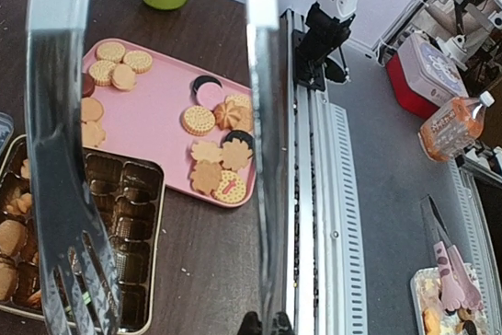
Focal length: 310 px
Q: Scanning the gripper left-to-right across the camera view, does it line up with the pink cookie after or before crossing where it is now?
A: before
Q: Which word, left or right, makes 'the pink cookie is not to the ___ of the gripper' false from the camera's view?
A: left
